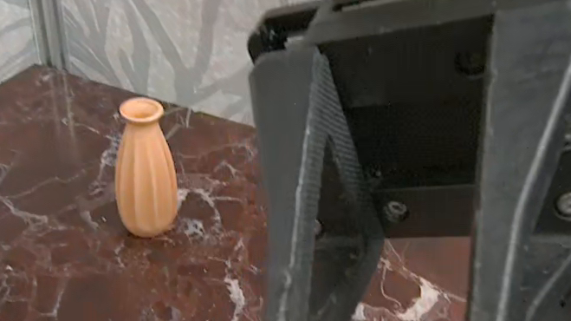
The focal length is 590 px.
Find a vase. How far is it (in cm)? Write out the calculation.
Location: (145, 173)
Endpoints: (134, 98), (152, 236)
Size in the image = √((152 − 134)² + (236 − 98)²) = 139 px
Real size ≈ 13.0 cm
Distance = focal length × real size ÷ size in the image = 590 × 13.0 ÷ 139 = 55.2 cm
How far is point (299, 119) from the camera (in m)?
0.140
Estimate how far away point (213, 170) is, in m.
0.709
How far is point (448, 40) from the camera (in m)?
0.140
